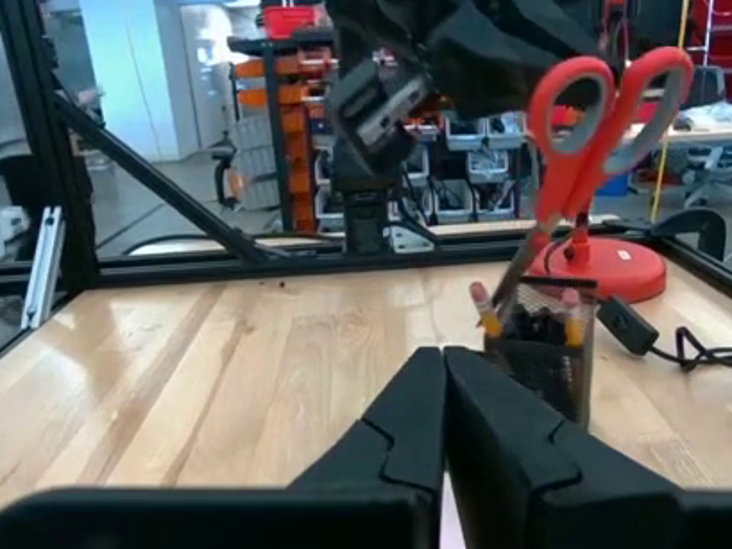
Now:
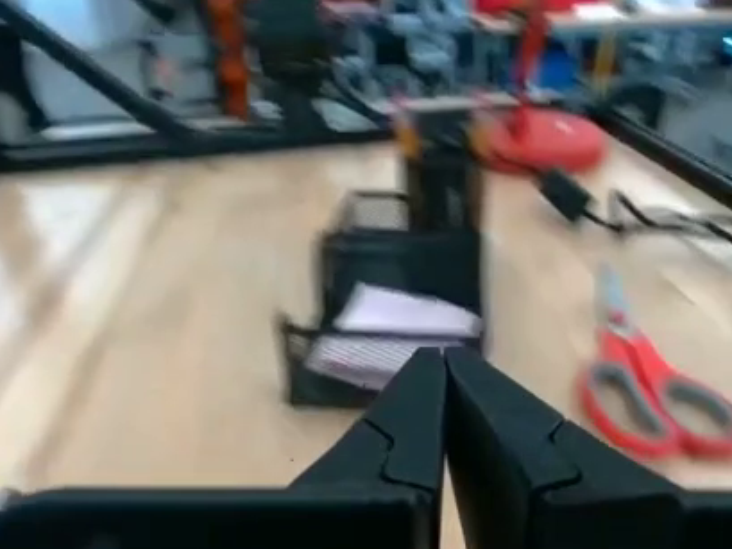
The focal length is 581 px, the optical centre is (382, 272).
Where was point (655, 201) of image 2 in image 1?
[722, 334]
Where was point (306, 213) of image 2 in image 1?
[369, 335]
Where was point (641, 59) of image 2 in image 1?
[701, 171]
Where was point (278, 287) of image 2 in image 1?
[343, 411]
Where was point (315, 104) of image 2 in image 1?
[383, 230]
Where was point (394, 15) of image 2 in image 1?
[455, 135]
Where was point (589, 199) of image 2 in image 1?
[652, 332]
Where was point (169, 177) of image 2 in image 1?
[243, 296]
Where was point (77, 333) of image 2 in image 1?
[155, 451]
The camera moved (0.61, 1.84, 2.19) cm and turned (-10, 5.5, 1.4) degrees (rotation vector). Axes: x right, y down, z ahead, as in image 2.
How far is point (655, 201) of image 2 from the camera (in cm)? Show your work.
In image 1: (722, 334)
Lens distortion: small
Without the rotation = (722, 334) rotated by (10, -5.5, -1.4) degrees = (650, 224)
Disparity in y = 224 - 201 = 23 px
Pixels from centre = 224 - 272 = -48 px
Depth = (focal length × move down - pixels from centre × move ahead) / disparity = (581 × 1.84 - (-48) × 2.19) / 23 = (1069.04 - (-105.12)) / 23 = 1174.16 / 23 = 51.1 cm
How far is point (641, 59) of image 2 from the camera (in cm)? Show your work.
In image 1: (701, 171)
Lens distortion: small
Without the rotation = (701, 171) rotated by (10, -5.5, -1.4) degrees = (641, 62)
Disparity in y = 62 - 59 = 3 px, too small to triangulate
Estimated depth ≈ 357.3 cm
